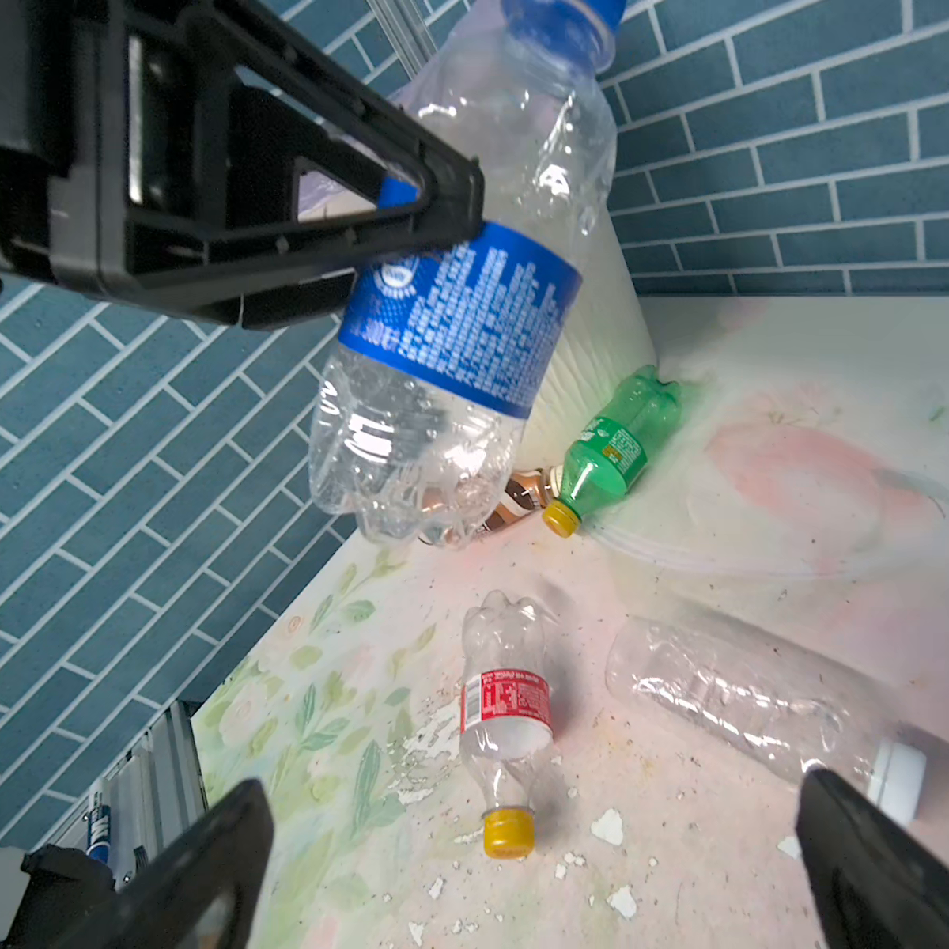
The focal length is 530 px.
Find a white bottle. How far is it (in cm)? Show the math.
Location: (507, 693)
Endpoints: (461, 724), (550, 724)
Size in the image = 550 - 461 = 89 px
Real size: about 5.7 cm
Distance = focal length * real size / size in the image = 530 * 5.7 / 89 = 33.9 cm
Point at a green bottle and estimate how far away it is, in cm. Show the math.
Location: (633, 423)
Endpoints: (552, 529), (664, 383)
Size in the image = sqrt((664 - 552)^2 + (529 - 383)^2) = 184 px
Real size: about 15.8 cm
Distance = focal length * real size / size in the image = 530 * 15.8 / 184 = 45.5 cm
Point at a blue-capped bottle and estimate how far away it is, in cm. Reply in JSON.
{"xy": [448, 321], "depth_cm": 13.7}
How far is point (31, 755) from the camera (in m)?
0.591
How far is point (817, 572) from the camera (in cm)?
35.0
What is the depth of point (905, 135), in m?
0.398
